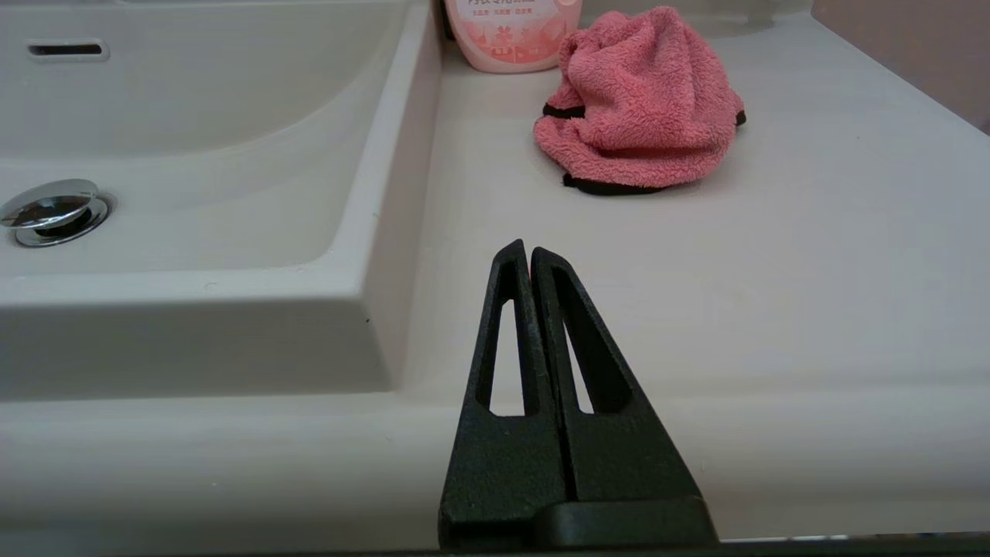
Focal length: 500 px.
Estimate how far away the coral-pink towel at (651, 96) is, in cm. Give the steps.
Actual size ≈ 12.1 cm
Edge pixels: (552, 161), (716, 55)
Apparent size = √((716 - 552)² + (161 - 55)²) = 195 px
Distance = focal length · actual size / apparent size = 500 · 12.1 / 195 = 31.0 cm
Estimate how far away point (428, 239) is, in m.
0.281
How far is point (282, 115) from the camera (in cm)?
40.5
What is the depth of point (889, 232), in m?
0.271
